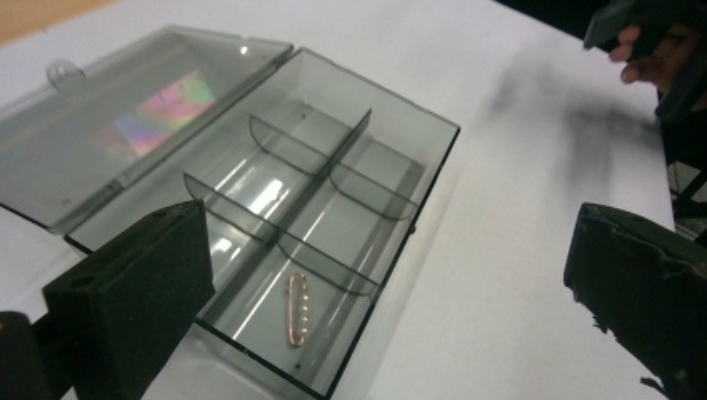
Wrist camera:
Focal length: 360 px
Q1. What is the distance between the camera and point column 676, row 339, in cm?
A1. approx. 6.1cm

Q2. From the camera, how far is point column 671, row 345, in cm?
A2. approx. 6.1cm

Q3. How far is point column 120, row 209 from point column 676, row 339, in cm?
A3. approx. 23.0cm

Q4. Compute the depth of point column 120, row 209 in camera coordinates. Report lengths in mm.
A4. approx. 199mm

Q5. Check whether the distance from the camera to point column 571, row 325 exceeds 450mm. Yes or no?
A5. no

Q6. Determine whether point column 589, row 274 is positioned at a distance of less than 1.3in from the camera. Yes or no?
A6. no

